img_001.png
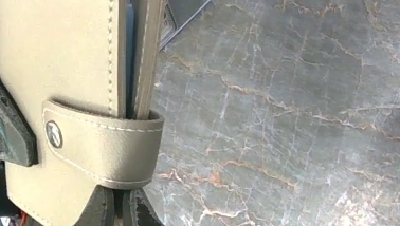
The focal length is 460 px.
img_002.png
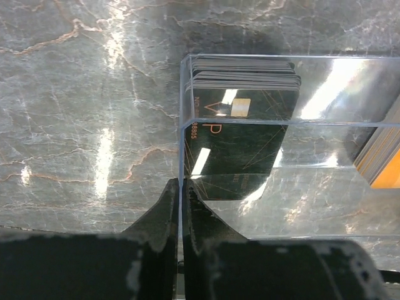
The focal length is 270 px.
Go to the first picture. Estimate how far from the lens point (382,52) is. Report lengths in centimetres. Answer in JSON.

{"value_cm": 28.4}

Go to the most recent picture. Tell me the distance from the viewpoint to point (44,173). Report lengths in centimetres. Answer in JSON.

{"value_cm": 21.0}

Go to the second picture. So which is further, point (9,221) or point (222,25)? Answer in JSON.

{"value": "point (9,221)"}

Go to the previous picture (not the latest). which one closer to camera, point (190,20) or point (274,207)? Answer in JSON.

{"value": "point (274,207)"}

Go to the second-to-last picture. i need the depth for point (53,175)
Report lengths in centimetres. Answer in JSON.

{"value_cm": 16.4}

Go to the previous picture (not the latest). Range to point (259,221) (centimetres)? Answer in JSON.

{"value_cm": 32.8}

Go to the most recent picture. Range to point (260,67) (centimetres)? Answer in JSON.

{"value_cm": 14.1}

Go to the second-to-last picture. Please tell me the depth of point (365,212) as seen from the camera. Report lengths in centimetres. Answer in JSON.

{"value_cm": 28.1}

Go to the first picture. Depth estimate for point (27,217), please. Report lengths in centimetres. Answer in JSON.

{"value_cm": 54.3}

